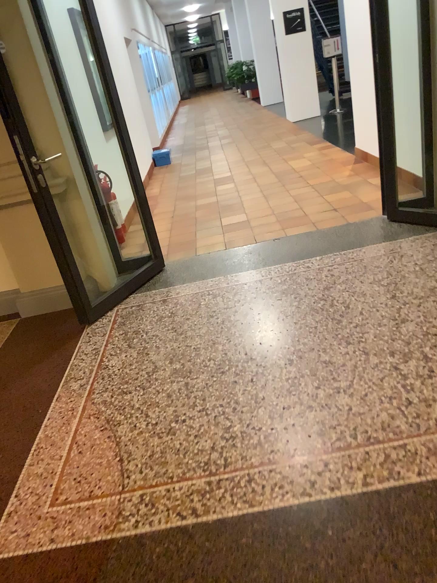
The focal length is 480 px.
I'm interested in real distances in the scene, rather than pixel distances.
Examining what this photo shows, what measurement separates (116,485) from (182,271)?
79.1 inches

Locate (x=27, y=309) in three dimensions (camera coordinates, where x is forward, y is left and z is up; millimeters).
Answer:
(3506, 1376, -178)

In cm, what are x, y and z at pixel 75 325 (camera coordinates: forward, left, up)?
(318, 94, -27)

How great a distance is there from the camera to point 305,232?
3861 mm

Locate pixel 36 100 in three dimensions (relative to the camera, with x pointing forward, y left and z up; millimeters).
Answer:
(3045, 1138, 1162)

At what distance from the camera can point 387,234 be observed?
350 centimetres

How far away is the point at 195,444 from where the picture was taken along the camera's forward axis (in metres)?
1.93

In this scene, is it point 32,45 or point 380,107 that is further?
point 380,107

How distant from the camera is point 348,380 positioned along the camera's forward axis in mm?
2100

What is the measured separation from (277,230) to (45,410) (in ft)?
7.83

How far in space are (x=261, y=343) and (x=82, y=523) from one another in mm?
1201

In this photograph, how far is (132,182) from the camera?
11.2ft

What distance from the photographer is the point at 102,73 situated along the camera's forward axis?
343 centimetres

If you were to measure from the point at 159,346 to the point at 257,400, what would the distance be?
0.80 meters

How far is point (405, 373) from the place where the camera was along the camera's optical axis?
2051mm

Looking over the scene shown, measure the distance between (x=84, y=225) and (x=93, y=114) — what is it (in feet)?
5.51

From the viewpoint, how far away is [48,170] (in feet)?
10.4

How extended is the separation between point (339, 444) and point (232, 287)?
1578 millimetres

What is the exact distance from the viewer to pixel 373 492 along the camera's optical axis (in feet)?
5.12

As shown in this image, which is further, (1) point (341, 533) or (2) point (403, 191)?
(2) point (403, 191)

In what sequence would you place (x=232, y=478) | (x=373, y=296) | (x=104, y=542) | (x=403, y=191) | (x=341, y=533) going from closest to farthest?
(x=341, y=533) → (x=104, y=542) → (x=232, y=478) → (x=373, y=296) → (x=403, y=191)

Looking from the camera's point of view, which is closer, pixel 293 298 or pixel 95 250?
pixel 293 298

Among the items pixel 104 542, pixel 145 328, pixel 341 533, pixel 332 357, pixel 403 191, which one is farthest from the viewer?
pixel 403 191
